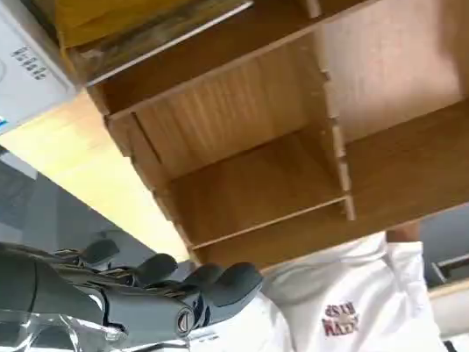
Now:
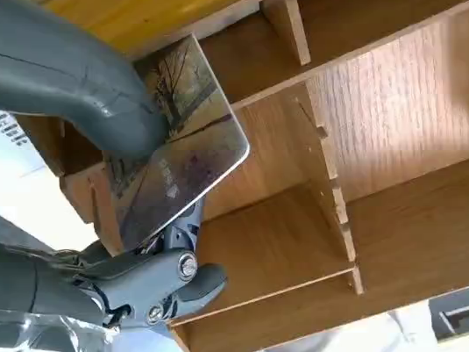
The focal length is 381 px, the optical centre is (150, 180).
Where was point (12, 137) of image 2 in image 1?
[31, 71]
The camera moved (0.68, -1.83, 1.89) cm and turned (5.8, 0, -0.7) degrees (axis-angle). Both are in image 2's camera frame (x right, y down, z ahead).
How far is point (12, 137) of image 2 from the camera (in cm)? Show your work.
Match in image 1: (31, 71)
Lens distortion: small
With the camera's turn undone = (31, 71) rotated by (-5.8, 0, 0.7) degrees = (35, 110)
Disparity in y = 110 - 137 = -27 px
Pixels from centre = 110 - 180 = -70 px
Depth = (focal length · move down - pixels from centre · move ahead) / disparity = (381 · (-1.83) - (-70) · 1.89) / (-27) = (-697.23 - (-132.3)) / (-27) = -564.93 / (-27) = 20.9 cm
